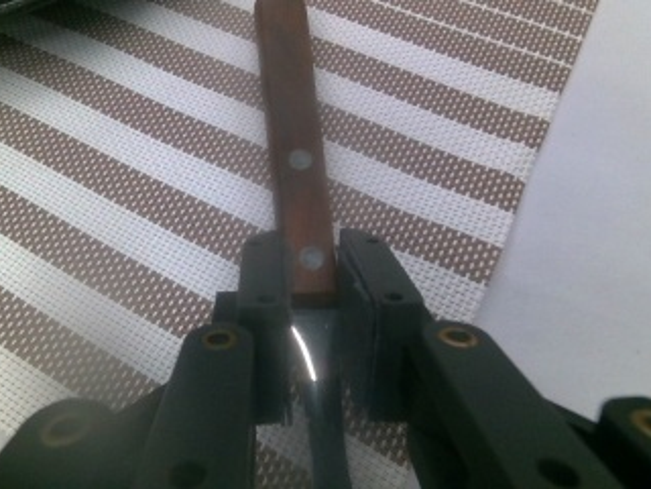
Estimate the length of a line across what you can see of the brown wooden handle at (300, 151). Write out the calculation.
Actual size ≈ 1.2 cm
Opposite edges: (269, 155), (322, 149)
Apparent size = sqrt((322 - 269)^2 + (155 - 149)^2) = 53 px
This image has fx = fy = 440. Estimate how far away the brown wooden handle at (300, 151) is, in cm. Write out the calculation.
Distance = focal length * actual size / apparent size = 440 * 1.2 / 53 = 10.0 cm
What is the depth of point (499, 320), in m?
0.105
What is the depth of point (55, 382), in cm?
10.4
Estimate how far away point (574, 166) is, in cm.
12.0
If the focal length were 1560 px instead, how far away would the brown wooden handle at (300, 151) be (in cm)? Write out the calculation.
Distance = focal length * actual size / apparent size = 1560 * 1.2 / 53 = 35.3 cm
